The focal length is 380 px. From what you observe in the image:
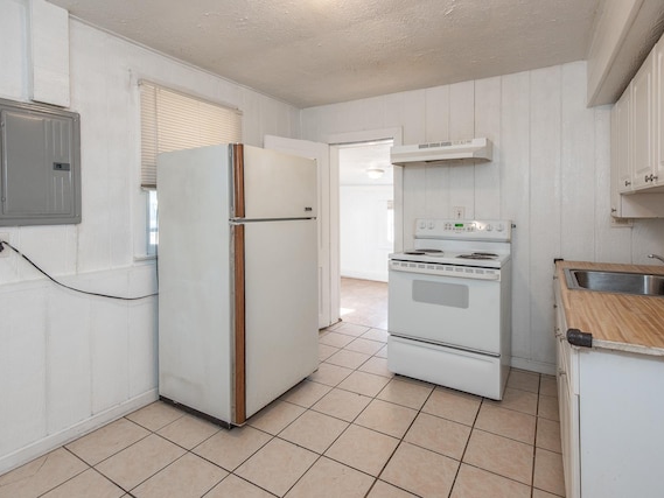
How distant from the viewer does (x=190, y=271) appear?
2321 mm

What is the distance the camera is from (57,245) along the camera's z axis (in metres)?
2.08

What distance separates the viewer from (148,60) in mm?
2529

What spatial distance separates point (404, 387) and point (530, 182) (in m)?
1.87

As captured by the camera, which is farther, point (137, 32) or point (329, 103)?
point (329, 103)

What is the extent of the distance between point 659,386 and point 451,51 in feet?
7.55

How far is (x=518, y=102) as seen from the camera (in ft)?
9.77

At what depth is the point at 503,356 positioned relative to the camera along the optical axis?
263 centimetres

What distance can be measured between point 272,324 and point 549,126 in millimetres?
2530

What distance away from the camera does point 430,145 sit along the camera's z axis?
297 cm

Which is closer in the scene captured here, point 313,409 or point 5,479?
point 5,479

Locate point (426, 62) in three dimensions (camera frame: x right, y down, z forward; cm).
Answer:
(70, -138, 278)

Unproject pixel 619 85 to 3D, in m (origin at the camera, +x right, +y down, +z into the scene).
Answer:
(1.74, -0.99, 2.28)

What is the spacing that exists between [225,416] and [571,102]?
10.6 ft

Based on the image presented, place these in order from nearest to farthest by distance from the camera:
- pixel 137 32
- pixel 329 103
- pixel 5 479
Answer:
pixel 5 479, pixel 137 32, pixel 329 103

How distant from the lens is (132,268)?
2.44m

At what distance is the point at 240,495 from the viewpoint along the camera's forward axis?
1.72 m

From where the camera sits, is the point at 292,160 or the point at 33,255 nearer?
the point at 33,255

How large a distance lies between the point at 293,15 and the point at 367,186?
559 centimetres

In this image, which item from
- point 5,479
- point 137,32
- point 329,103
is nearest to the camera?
point 5,479

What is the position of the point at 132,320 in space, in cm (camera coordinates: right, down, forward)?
(-130, 46, 245)

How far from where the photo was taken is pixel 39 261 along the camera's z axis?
201 centimetres

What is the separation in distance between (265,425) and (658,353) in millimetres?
1956
